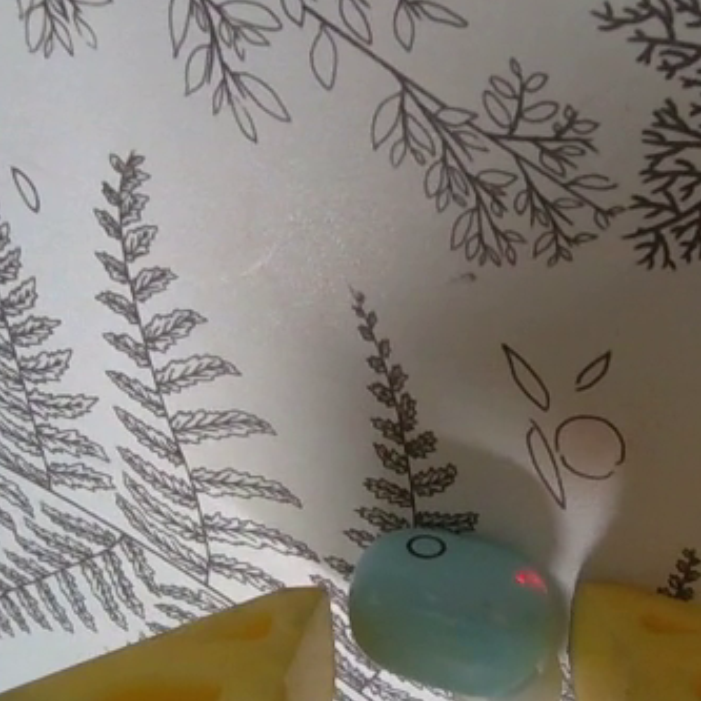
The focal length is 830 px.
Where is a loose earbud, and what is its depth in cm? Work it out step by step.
Position in the image: (455, 619)
Endpoints: (427, 684), (512, 548)
Apparent size = sqrt((512 - 427)**2 + (684 - 548)**2) = 160 px
Actual size ~ 1.6 cm
Distance = focal length * actual size / apparent size = 830 * 1.6 / 160 = 8.3 cm
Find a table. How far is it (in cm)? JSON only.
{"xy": [188, 121], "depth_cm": 8.3}
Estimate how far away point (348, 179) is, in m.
0.080
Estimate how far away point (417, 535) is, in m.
0.091
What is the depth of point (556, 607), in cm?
9.1
